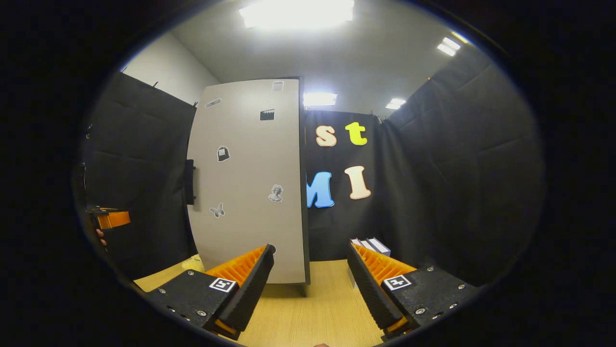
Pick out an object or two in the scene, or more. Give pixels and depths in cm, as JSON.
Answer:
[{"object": "door", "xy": [250, 182], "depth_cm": 35.2}]

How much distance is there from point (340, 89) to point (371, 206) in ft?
8.036

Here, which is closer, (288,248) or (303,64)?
(288,248)

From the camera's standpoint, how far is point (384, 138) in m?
1.215

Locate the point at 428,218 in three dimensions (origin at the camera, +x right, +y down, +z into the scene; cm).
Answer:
(67.6, 26.3, 65.2)

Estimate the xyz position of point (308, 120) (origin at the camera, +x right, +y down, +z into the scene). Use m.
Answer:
(-0.003, -0.582, 1.305)

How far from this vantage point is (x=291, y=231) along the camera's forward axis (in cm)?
34.2

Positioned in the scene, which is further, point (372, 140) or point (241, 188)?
point (372, 140)

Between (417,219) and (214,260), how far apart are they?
102.4 cm

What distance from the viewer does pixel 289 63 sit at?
1.672 metres

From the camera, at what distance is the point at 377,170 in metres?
1.162

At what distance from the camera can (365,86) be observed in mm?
2181

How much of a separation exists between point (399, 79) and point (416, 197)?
236.8 centimetres

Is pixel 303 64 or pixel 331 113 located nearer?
pixel 331 113

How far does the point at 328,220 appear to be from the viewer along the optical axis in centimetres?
105.1

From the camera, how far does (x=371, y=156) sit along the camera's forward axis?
3.963ft

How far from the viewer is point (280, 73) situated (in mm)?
1903

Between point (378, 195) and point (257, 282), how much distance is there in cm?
115.8
